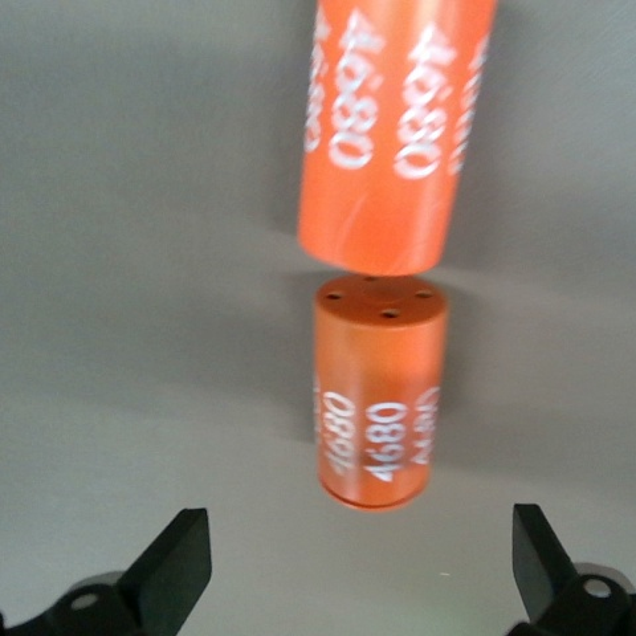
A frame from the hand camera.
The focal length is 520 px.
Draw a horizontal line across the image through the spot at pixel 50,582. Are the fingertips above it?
yes
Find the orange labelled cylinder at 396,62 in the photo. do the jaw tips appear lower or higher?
lower
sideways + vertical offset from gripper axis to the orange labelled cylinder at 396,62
right: 1.1 centimeters, up: 12.8 centimeters
